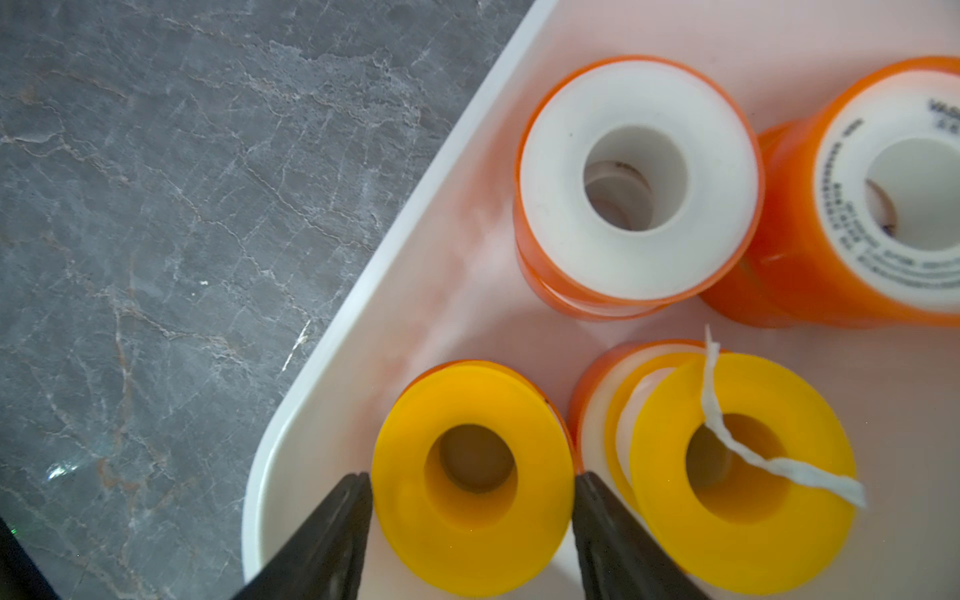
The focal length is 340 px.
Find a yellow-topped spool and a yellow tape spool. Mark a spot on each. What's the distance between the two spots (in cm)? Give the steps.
Yellow-topped spool: pixel (471, 534), depth ≈ 9.4 cm
Yellow tape spool: pixel (751, 532), depth ≈ 8.9 cm
Difference across the image ≈ 7.5 cm
Depth difference = 9.4 − 8.9 = 0.5 cm
Straight-line distance = √(difference across the image² + depth difference²) = √(7.5² + 0.5²) = 7.5 cm
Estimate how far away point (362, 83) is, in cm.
17.5
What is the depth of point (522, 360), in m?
0.147
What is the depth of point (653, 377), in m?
0.103
